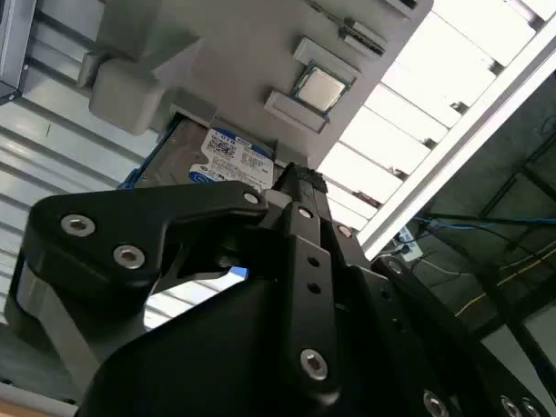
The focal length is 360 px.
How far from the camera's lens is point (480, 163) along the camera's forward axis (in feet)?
4.052

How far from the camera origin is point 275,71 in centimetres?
29.9

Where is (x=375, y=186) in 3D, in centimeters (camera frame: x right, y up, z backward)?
(9.9, 2.2, -36.7)

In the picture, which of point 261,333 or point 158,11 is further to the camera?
point 158,11

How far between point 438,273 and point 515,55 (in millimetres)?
1349

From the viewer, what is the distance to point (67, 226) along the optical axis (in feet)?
0.237

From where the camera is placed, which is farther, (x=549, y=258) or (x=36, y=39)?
(x=549, y=258)

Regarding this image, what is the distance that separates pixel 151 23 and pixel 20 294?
265 millimetres

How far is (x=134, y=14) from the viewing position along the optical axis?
0.911 feet

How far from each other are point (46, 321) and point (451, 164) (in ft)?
1.173

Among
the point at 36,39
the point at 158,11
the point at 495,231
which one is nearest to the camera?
the point at 158,11

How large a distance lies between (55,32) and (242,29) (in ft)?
0.510

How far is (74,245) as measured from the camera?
0.226 ft

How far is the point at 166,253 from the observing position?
0.308 feet

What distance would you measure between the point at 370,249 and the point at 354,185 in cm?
8.5

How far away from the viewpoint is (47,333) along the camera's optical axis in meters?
0.073

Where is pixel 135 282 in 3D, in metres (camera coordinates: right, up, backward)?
(-0.027, -0.014, -0.068)

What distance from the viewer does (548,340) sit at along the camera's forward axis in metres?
1.367

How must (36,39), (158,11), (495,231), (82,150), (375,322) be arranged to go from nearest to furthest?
(375,322), (158,11), (36,39), (82,150), (495,231)

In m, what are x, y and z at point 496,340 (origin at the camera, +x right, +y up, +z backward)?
(0.976, -0.590, -1.599)

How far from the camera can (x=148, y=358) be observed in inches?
2.29

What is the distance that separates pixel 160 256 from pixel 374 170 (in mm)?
310

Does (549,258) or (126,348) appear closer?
(126,348)
